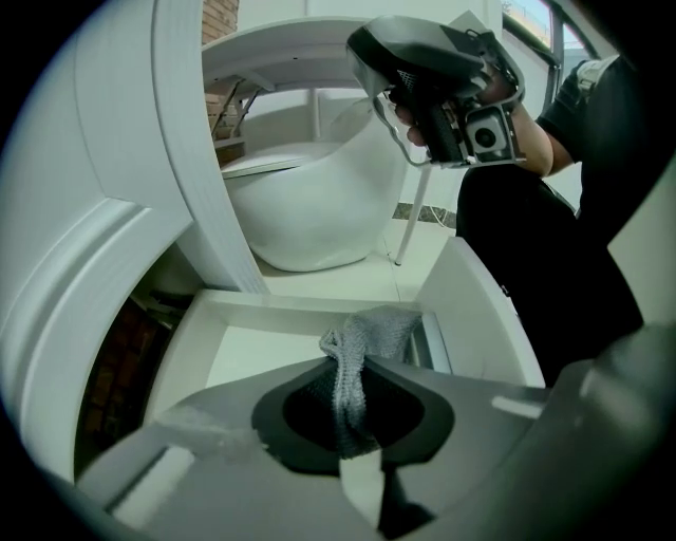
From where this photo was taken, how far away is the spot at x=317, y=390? It's roughly 74 millimetres from the lens.
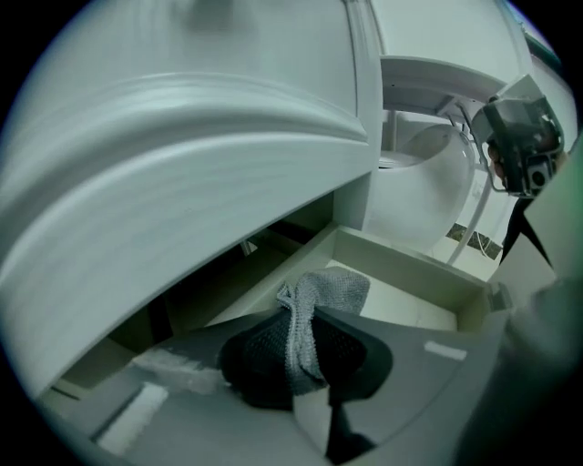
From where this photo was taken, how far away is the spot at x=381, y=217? It's roughly 460 millimetres from the lens.
